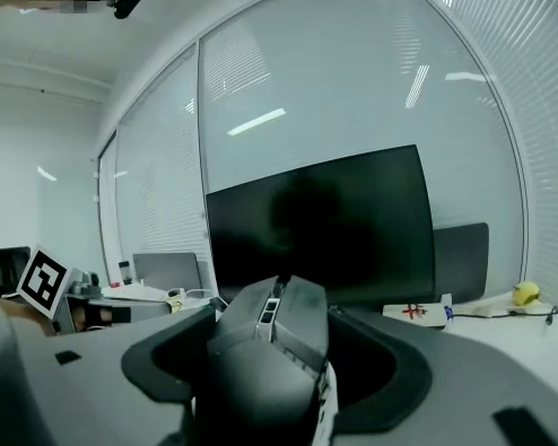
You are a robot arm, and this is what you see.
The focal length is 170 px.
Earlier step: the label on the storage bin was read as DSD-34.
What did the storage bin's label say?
It said DSD-34
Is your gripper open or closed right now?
I can't tell for sure whether my gripper is open or closed from this view.
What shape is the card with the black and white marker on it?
Square
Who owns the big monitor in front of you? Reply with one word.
Unknown
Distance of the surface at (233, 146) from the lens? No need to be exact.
Around 27 inches
